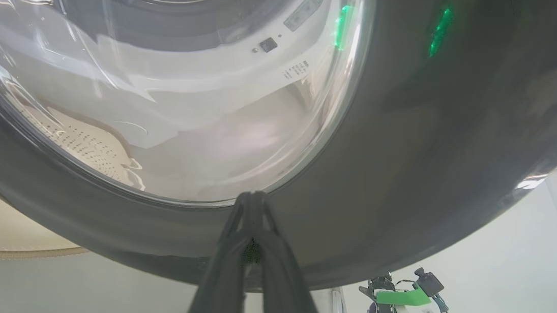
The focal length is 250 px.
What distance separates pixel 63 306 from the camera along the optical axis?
39.8cm

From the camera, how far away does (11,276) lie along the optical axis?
1.153 feet

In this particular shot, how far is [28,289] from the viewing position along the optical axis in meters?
0.36

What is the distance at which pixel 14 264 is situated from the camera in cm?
36.1
